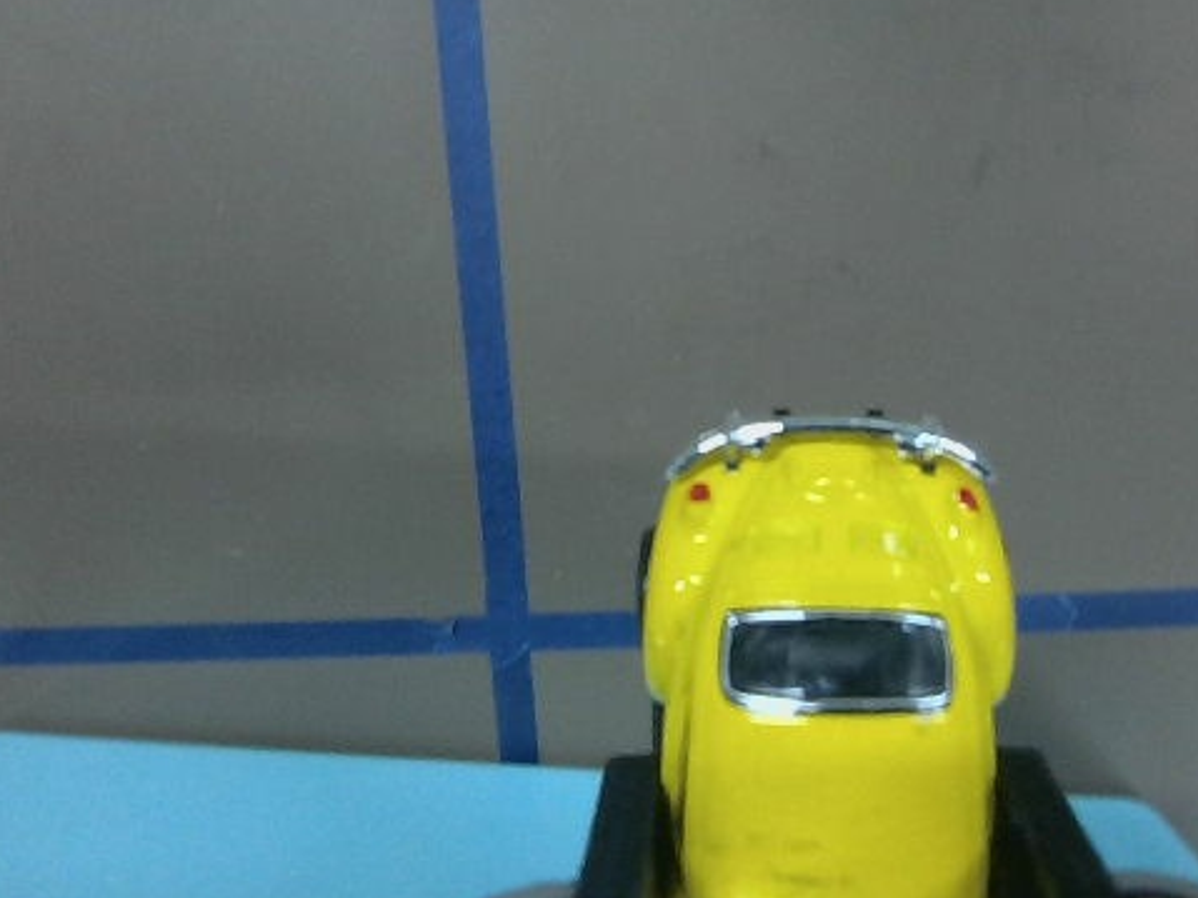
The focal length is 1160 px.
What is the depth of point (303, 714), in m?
0.288
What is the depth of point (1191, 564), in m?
0.278
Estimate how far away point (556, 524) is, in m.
0.277
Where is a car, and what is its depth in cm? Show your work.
Location: (826, 589)
Edge pixels: (659, 707), (994, 707)
Size in pixels = 994 − 659 = 335 px
Real size ≈ 4.2 cm
Distance = focal length × real size ÷ size in pixels = 1160 × 4.2 ÷ 335 = 14.5 cm
